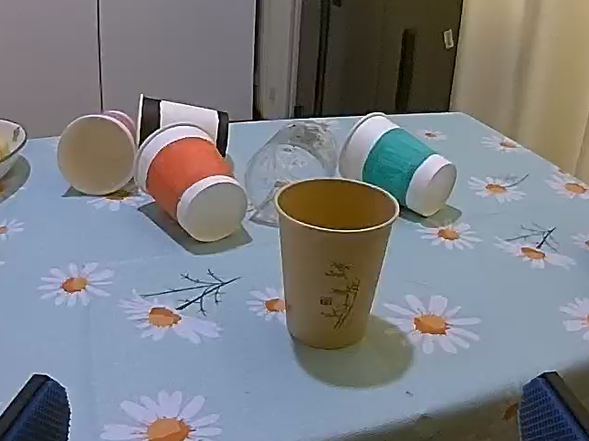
If the orange-banded cup at pixel 181,167 should be pushed toward the teal-banded cup at pixel 383,154, do the fingers go on its left or right side in the camera image?
left
Suppose the picture is spun 180°: on which side of the orange-banded cup at pixel 181,167 does the teal-banded cup at pixel 383,154 land, right or left?
left
Using screen coordinates where y increases downward, is the dy needed to move a cursor from the tan paper cup at pixel 328,303 to the teal-banded cup at pixel 383,154 positive or negative?
negative
Would the tan paper cup at pixel 328,303 need a longer hook than the teal-banded cup at pixel 383,154 to pull it in to the camera?
no
If a robot cleared objects in order of distance from the camera, farthest first, would the tan paper cup at pixel 328,303 be cleared before the teal-banded cup at pixel 383,154?
no
